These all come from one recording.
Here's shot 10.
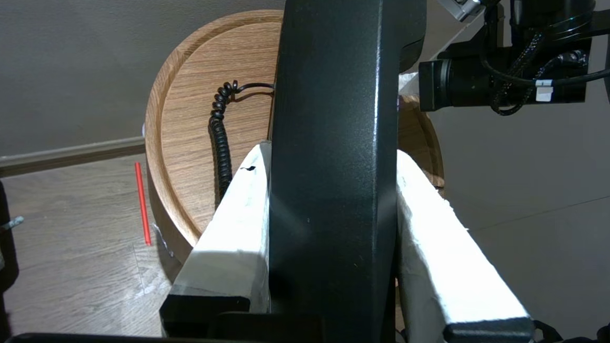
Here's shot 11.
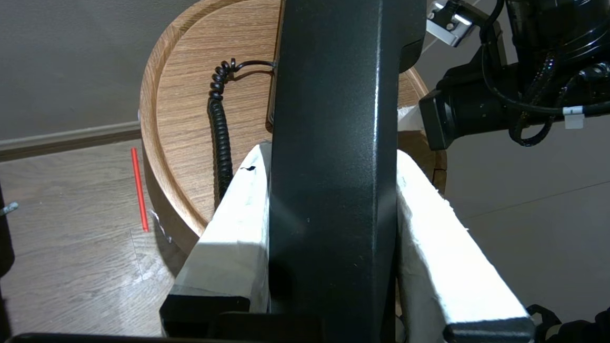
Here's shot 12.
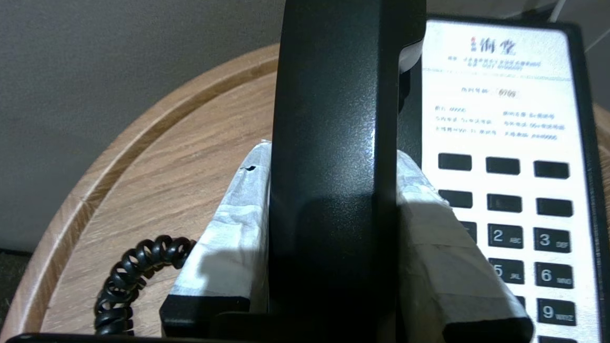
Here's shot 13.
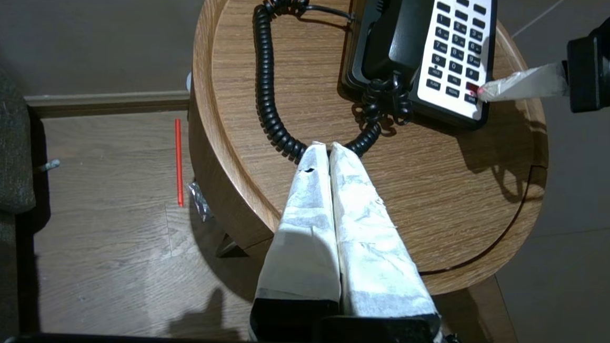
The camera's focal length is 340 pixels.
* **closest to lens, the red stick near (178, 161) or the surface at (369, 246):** surface at (369, 246)
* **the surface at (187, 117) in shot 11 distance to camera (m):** 0.382
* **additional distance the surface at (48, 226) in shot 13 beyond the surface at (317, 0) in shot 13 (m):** 0.382
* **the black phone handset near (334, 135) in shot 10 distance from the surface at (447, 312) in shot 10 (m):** 0.049
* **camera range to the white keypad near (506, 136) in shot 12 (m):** 0.174
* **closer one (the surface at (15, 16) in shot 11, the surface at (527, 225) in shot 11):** surface at (15, 16) in shot 11
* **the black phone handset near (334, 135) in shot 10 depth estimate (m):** 0.091
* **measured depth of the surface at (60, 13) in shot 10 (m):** 0.486
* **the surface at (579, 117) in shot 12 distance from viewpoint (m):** 0.177
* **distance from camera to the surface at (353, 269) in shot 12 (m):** 0.086
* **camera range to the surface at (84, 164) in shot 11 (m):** 0.912
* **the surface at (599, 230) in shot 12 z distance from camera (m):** 0.165
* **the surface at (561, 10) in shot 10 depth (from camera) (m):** 0.275
